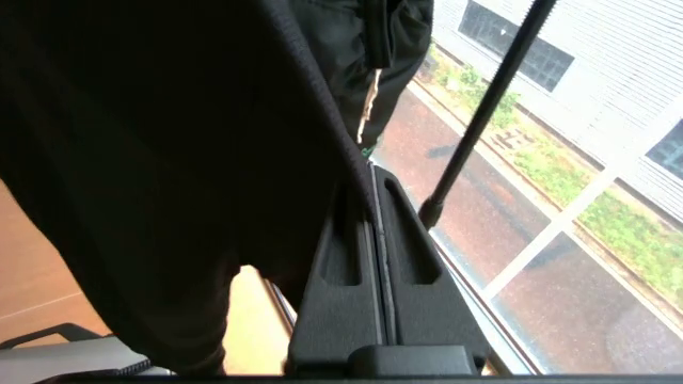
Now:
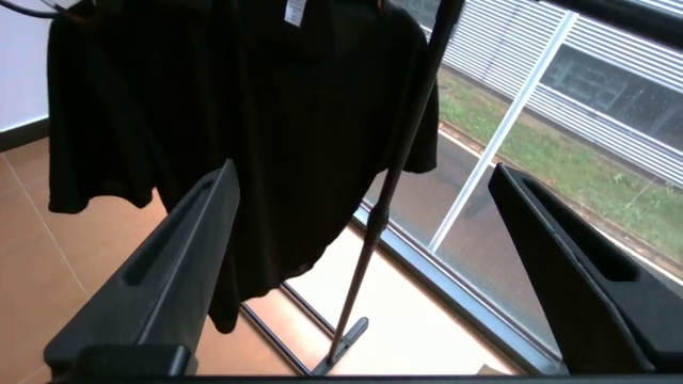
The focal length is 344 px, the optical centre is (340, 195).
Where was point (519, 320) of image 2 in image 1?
out of view
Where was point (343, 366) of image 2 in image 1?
out of view
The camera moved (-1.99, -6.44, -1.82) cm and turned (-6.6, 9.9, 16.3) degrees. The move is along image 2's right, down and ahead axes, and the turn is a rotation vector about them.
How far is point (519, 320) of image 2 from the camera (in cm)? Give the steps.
In image 1: out of view, so can't triangulate
Depth ≈ 126.2 cm
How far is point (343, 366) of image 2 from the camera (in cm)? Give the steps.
In image 1: out of view, so can't triangulate
Depth ≈ 112.8 cm
